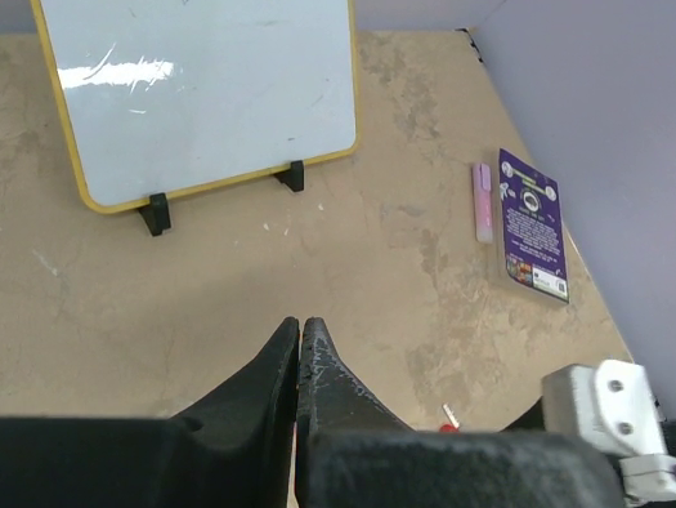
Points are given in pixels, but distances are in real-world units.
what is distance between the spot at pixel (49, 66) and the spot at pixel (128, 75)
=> about 0.055 m
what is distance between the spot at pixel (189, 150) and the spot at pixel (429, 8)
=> about 0.471 m
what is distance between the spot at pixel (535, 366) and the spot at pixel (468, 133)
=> about 0.332 m
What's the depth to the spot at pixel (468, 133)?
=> about 0.720 m
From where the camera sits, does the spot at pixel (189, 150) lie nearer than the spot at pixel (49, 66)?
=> no
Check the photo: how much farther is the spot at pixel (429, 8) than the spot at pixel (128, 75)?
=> about 0.335 m
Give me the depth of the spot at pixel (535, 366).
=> about 0.629 m
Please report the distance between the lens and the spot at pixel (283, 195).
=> about 0.522 m
